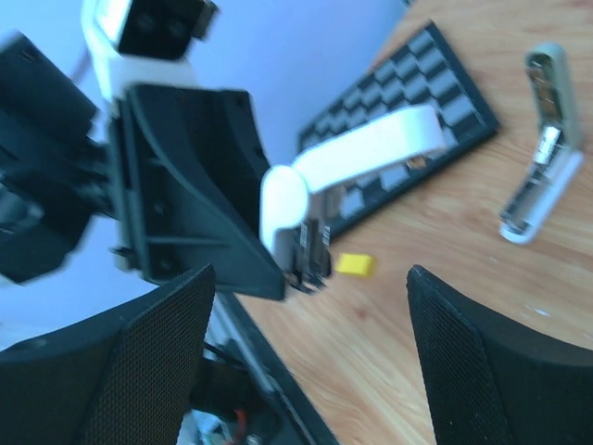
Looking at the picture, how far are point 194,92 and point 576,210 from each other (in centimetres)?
32.8

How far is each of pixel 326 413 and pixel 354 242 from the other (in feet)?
0.71

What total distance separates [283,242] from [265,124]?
0.63 m

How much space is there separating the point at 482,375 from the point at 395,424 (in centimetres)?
33.3

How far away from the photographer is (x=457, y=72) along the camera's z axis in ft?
1.70

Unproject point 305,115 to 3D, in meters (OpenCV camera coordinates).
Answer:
(0.019, -0.214, 0.796)

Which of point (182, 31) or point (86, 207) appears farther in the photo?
point (86, 207)

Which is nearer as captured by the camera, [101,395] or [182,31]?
[101,395]

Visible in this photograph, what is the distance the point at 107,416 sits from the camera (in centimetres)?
7.9

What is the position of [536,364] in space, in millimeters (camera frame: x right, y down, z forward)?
(36, 22, 57)

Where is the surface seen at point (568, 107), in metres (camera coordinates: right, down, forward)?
(0.231, -0.098, 0.319)

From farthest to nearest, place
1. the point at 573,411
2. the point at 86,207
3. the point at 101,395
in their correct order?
the point at 86,207 > the point at 101,395 > the point at 573,411

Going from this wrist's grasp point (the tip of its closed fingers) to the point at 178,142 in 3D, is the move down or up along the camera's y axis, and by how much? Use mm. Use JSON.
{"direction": "up", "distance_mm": 57}

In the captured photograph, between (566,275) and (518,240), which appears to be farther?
(518,240)

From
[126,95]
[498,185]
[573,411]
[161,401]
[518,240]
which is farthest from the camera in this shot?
[498,185]

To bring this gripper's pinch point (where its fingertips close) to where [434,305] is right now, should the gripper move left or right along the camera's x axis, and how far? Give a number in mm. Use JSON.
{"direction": "right", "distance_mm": 34}

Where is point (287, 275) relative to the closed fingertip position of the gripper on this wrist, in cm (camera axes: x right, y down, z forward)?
(-0.9, 0.5, 3.1)

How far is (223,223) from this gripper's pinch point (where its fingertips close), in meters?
0.06

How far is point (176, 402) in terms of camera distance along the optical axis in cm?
11.5

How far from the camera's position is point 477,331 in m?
0.08

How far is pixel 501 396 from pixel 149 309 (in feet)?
0.26

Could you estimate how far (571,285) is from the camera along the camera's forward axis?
307mm

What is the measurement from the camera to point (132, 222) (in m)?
0.21

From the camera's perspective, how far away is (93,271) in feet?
2.37

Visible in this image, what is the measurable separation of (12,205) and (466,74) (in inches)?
19.88

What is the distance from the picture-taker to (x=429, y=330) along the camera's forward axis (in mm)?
115

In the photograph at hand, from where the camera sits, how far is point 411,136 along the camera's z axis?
0.13m
